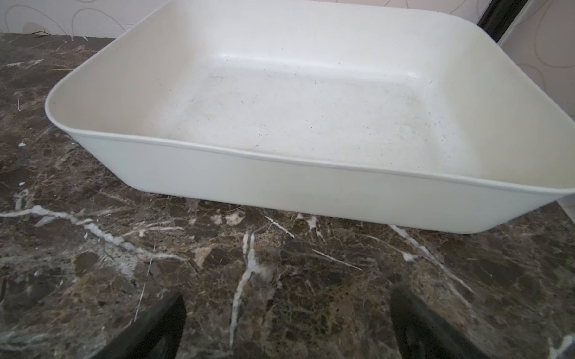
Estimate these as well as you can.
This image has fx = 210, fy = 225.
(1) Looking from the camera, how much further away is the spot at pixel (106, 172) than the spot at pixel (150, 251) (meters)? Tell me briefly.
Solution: 0.041m.
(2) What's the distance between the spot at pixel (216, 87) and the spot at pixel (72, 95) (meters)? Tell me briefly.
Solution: About 0.156m apart.
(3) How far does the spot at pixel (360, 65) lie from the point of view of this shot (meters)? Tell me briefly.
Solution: It's 0.311m away.
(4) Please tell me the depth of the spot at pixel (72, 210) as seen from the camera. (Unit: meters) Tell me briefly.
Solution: Depth: 0.182m.
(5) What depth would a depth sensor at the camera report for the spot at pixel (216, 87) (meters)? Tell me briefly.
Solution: The camera is 0.288m from the spot at pixel (216, 87).
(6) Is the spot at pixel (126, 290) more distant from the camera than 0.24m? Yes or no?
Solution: no
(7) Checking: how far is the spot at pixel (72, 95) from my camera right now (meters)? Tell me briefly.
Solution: Approximately 0.157m.
